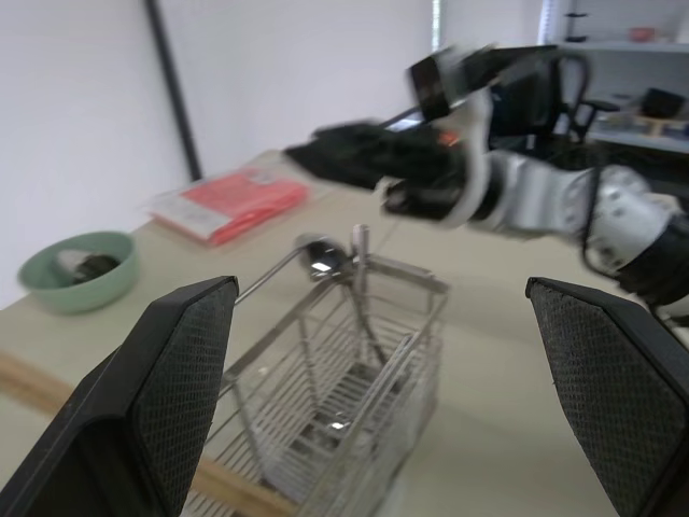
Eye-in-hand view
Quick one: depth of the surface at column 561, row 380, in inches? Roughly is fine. 4 inches
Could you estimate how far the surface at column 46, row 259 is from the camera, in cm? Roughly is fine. 55 centimetres
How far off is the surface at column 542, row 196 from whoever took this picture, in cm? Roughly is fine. 29 centimetres
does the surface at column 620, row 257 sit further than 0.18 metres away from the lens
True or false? true
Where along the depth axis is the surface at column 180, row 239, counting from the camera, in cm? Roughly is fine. 66 centimetres
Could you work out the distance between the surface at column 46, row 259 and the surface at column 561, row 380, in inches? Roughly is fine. 25 inches
